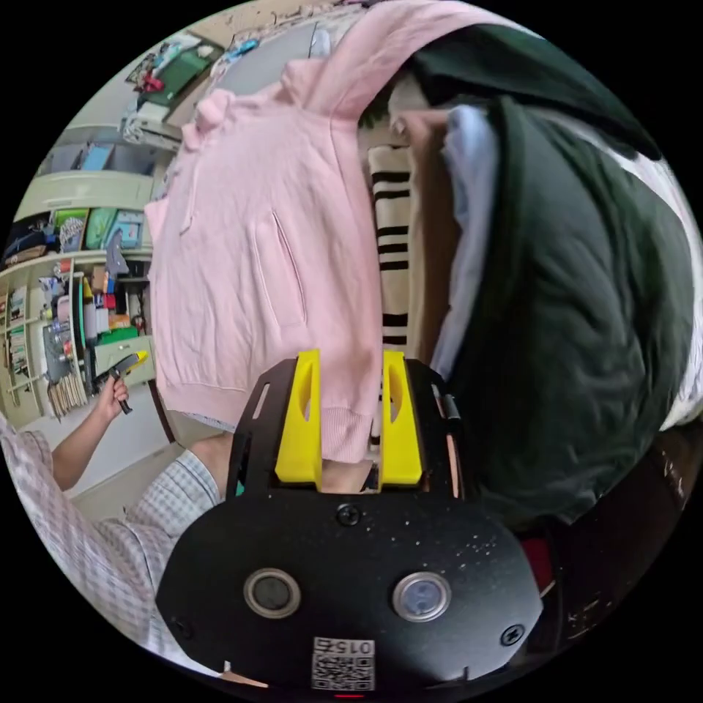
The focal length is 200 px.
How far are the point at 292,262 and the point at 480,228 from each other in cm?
17.1

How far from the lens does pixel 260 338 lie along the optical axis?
22.8 cm

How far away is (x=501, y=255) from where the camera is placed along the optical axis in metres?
0.078

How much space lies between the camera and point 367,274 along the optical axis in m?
0.174

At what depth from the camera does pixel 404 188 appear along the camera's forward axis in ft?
0.448

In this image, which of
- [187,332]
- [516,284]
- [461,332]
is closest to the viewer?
[516,284]

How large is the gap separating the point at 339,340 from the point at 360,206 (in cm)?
13.0

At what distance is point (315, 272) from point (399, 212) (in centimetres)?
9.4

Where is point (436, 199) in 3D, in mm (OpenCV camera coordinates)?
(65, -116, 119)

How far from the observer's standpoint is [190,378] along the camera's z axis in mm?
295

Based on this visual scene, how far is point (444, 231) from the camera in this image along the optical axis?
0.125 metres

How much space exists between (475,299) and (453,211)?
0.235ft

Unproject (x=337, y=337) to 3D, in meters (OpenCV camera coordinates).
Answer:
(-0.011, -0.018, 0.201)

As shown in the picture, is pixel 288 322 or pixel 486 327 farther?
pixel 288 322

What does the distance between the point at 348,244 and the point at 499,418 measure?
0.597 feet

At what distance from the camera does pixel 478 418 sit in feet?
0.400

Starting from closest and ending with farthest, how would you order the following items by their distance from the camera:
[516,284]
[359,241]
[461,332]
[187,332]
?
[516,284] → [461,332] → [359,241] → [187,332]

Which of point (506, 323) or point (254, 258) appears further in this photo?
point (254, 258)

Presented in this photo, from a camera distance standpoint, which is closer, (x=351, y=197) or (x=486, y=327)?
(x=486, y=327)

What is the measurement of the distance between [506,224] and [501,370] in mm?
78

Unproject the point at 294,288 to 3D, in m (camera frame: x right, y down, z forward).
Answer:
(-0.056, -0.067, 0.199)

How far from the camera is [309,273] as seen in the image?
19.1 cm

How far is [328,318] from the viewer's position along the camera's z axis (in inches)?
7.79
